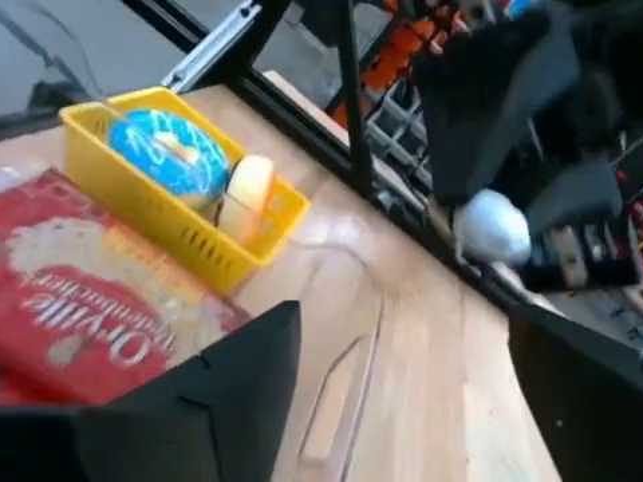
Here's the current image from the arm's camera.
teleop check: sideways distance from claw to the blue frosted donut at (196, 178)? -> left by 11.8 centimetres
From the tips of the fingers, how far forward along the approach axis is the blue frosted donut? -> 18.1 centimetres
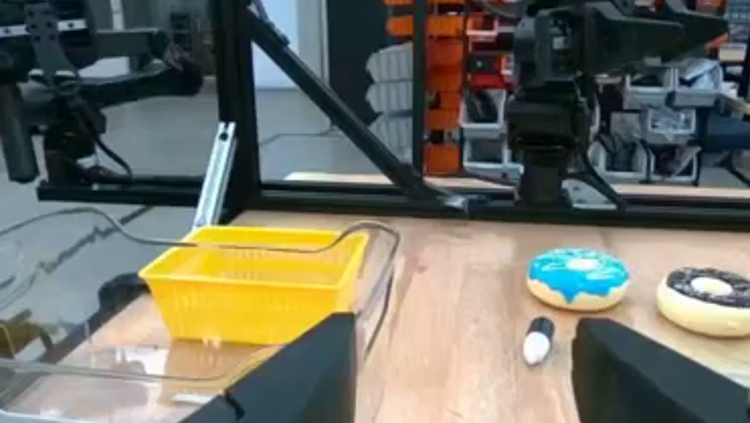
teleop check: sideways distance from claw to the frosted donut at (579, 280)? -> right by 13.6 centimetres
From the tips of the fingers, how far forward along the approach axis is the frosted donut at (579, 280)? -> 38.9 centimetres
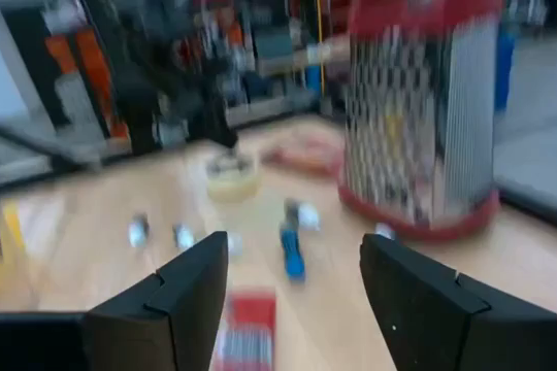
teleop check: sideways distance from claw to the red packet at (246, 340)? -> left by 2.1 centimetres
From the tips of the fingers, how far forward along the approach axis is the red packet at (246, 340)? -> 9.1 centimetres
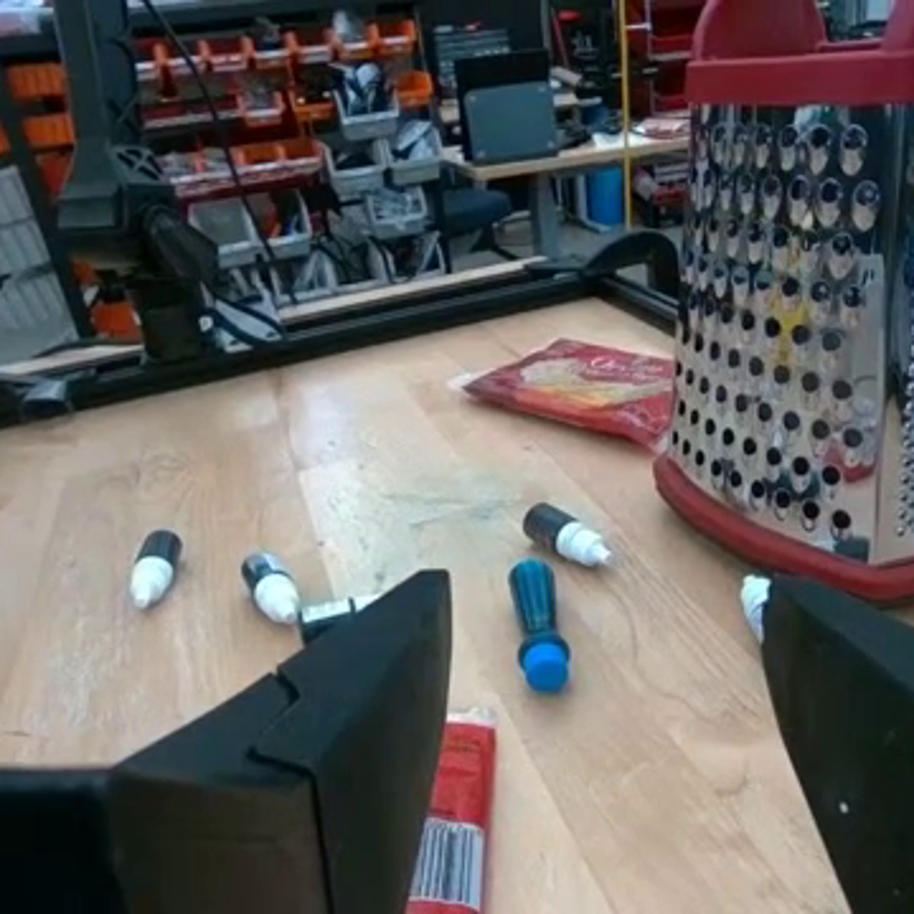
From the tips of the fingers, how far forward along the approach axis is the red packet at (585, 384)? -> 42.5 centimetres
